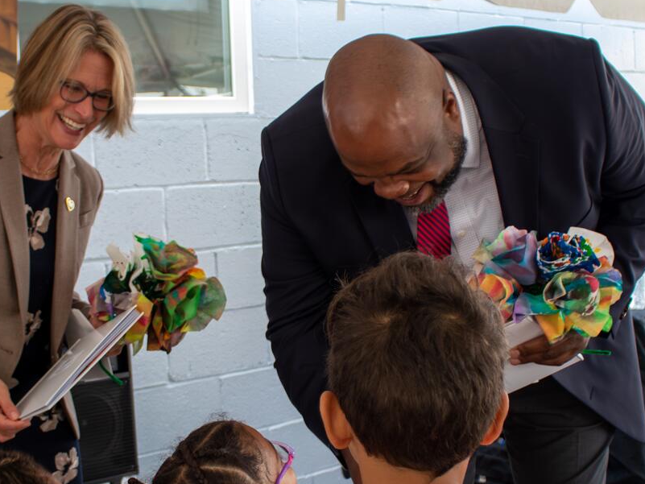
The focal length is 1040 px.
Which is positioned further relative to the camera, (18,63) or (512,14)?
(512,14)

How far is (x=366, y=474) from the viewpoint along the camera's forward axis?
43.0 inches

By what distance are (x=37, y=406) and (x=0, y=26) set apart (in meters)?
0.97

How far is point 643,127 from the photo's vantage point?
77.4 inches

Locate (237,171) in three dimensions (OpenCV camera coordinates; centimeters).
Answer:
(-28, -23, 338)

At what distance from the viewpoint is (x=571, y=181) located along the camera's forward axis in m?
1.80

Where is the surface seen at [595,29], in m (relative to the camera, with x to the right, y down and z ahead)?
(1.16, -0.90, 4.55)

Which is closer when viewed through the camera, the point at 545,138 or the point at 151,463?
the point at 545,138

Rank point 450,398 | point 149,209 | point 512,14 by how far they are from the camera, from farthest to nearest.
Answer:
point 512,14 → point 149,209 → point 450,398

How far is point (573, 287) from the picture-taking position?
60.7 inches

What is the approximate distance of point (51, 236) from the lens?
223 cm

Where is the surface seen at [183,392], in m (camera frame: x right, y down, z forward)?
(-0.44, 0.48, 3.29)

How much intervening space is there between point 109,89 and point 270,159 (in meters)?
0.49

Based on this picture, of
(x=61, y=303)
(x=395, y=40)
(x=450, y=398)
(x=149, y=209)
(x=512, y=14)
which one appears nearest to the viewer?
(x=450, y=398)

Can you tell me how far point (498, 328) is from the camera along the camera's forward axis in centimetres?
113

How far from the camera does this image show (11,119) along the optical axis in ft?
7.15

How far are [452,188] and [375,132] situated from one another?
1.34ft

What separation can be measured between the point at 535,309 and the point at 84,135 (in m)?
1.07

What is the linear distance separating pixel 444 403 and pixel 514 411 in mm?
866

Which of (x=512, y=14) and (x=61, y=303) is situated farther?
(x=512, y=14)

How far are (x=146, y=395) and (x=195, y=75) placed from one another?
1025 millimetres

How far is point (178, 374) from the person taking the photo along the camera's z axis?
10.7ft

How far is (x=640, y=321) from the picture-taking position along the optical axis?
3.61 m
